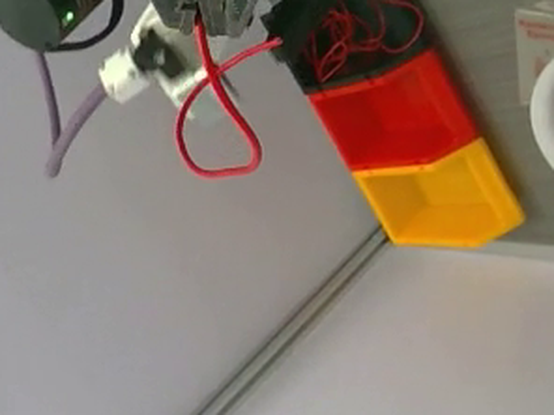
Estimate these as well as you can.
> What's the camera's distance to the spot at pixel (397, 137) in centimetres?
98.6 centimetres
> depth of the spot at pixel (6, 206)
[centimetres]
85.2 centimetres
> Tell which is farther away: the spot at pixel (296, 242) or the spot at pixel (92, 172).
the spot at pixel (296, 242)
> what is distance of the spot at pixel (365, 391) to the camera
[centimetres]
95.9 centimetres
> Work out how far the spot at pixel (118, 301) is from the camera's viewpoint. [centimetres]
95.0 centimetres
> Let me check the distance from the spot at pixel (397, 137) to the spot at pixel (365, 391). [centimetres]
32.2 centimetres
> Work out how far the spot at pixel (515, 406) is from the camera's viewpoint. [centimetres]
83.2 centimetres
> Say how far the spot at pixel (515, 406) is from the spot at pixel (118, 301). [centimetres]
47.2 centimetres
